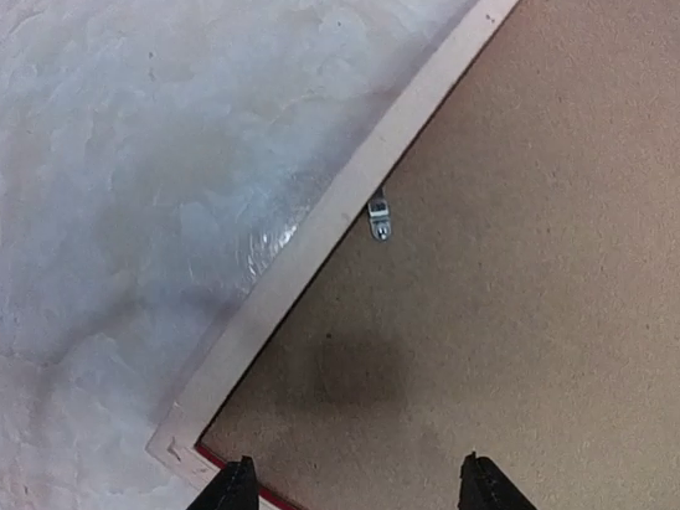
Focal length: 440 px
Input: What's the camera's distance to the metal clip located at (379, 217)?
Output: It's about 0.178 m away.
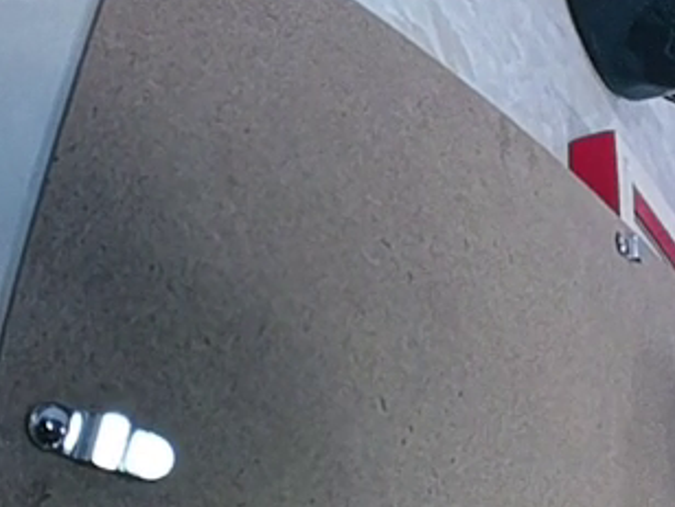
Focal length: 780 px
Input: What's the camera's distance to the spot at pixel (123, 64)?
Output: It's about 0.136 m away.
